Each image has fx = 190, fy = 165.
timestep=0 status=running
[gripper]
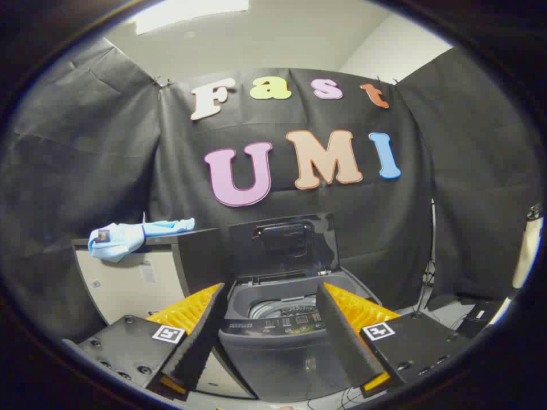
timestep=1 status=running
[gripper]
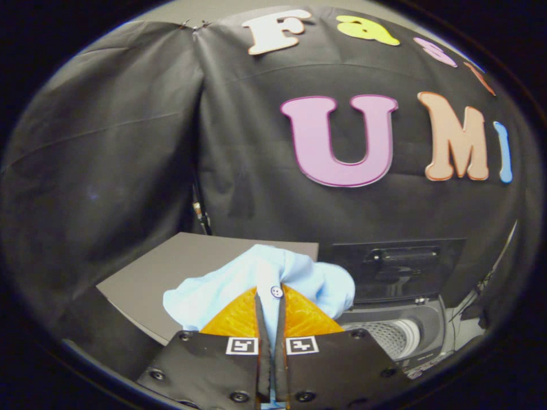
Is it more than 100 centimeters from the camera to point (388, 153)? no
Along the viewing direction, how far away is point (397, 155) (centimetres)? 41.3
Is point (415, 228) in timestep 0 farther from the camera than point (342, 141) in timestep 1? yes
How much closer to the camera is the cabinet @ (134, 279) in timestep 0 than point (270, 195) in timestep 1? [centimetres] 33.2
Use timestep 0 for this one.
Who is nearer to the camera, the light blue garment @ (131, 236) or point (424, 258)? light blue garment @ (131, 236)
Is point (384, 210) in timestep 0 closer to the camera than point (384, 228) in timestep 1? no
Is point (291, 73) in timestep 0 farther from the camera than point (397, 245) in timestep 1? yes
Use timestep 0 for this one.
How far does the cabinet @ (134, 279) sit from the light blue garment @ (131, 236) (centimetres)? 10.1
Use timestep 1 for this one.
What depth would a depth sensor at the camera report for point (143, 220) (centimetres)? 41.5
